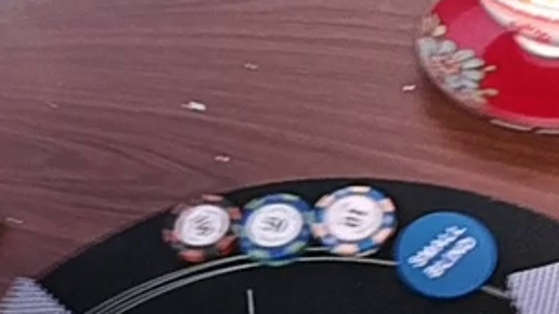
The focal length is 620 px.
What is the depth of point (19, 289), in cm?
34.3
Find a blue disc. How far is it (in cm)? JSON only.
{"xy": [446, 254], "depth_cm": 29.3}
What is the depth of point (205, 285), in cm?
32.0
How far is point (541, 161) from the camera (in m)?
0.319
